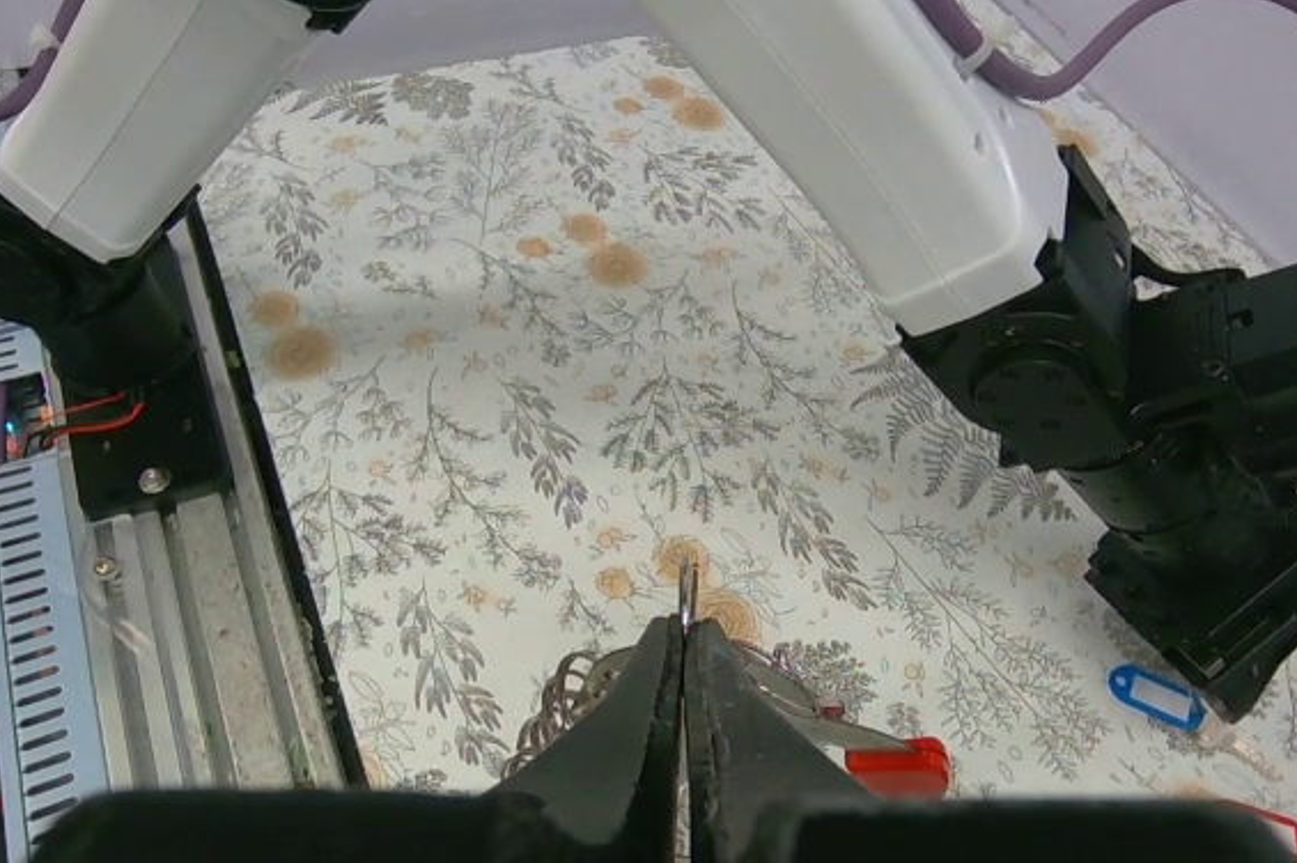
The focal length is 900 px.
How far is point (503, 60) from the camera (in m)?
0.691
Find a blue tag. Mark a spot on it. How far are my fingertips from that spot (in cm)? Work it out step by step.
Where the fingertips would meet: at (688, 636), depth ≈ 14.9 cm
Blue tag: at (1171, 703), depth ≈ 46.1 cm
Ahead = object depth − fingertip depth = 46.1 − 14.9 = 31.2 cm
Right of the fingertips ≈ 24.8 cm
Down from the fingertips ≈ 7.4 cm
Total distance = √(ahead² + right² + down²) = √(31.2² + 24.8² + 7.4²) = 40.5 cm
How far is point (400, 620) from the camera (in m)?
0.440
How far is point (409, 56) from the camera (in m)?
0.721
